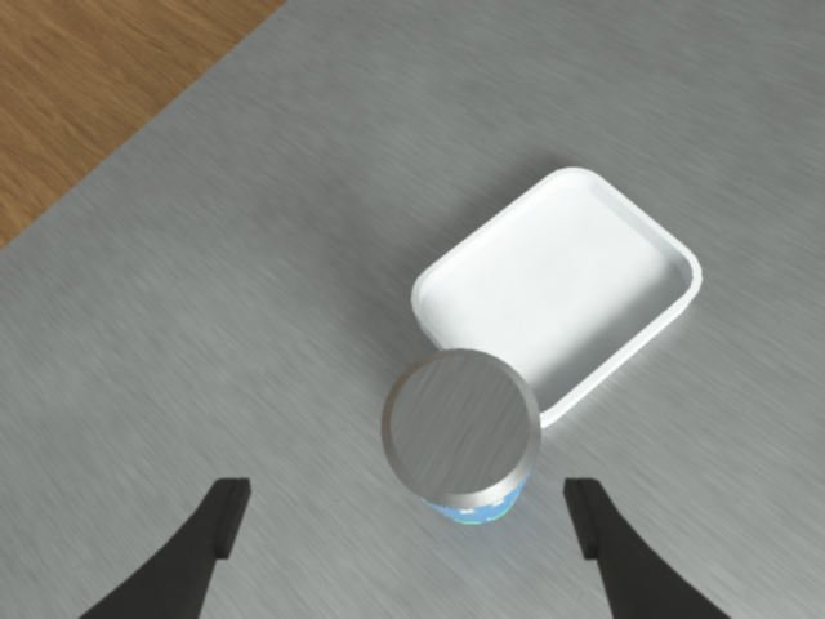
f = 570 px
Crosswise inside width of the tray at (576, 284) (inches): 4
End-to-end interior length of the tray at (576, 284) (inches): 5
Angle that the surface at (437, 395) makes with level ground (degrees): 0
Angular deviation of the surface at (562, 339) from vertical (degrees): 90
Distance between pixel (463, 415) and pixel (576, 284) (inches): 7
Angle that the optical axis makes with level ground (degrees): 66
